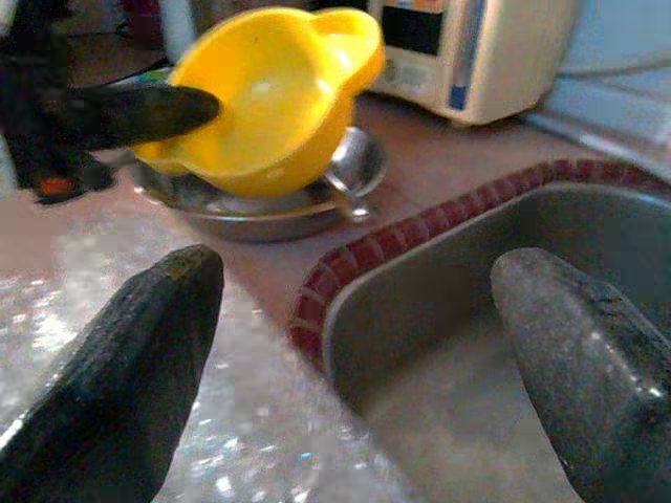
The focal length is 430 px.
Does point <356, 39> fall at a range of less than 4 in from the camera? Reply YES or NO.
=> NO
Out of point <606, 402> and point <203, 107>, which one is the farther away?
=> point <203, 107>
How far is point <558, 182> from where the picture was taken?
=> 13.6 in
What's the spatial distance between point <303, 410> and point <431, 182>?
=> 9.4 in
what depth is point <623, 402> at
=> 2.3 in
